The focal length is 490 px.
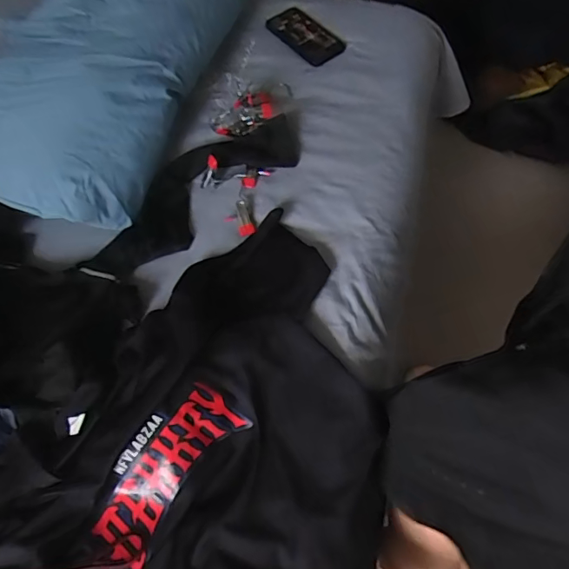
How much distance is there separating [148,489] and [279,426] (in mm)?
165

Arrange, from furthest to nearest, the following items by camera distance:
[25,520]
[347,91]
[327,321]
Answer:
[347,91] > [327,321] > [25,520]

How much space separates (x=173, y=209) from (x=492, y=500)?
585 millimetres

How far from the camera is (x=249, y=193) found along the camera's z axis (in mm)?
778

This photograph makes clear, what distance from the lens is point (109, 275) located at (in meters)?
0.691

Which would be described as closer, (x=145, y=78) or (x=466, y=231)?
(x=145, y=78)

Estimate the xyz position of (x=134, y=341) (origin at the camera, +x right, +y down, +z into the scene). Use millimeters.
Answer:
(-185, 70, 600)

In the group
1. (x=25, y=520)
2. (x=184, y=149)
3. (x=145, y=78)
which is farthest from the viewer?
(x=184, y=149)

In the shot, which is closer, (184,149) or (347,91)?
(184,149)

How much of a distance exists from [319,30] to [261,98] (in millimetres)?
234

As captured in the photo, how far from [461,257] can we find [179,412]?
94.8cm

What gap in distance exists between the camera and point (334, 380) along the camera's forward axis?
2.034 ft

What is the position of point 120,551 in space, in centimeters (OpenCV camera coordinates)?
(-17.9, 29.0, 53.5)

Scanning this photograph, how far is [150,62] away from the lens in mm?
752

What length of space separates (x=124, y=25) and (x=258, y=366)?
55.8 cm

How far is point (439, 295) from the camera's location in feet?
4.299

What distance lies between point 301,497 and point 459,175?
1030 millimetres

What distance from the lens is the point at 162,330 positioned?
0.621 metres

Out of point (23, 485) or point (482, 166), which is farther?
point (482, 166)

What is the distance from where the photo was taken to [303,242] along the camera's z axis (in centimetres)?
73.7

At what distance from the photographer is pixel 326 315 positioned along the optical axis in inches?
26.33

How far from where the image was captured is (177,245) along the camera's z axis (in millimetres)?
741

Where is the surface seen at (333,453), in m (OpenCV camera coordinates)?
(0.057, 0.201, 0.591)
